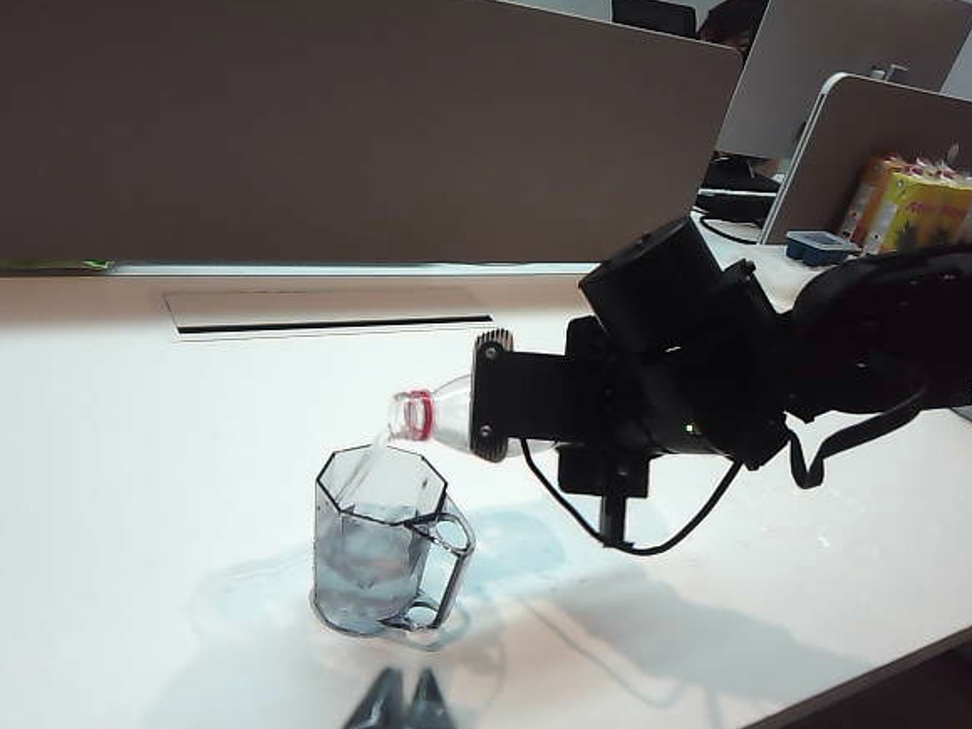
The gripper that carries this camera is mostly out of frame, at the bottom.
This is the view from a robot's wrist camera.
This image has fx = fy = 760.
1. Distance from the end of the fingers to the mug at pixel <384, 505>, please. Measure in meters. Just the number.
0.422
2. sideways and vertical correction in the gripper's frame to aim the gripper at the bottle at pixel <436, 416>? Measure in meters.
left 0.023 and down 0.166
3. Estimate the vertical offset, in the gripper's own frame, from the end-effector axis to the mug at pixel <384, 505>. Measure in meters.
down 0.234
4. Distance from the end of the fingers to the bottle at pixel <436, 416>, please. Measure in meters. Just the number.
0.387
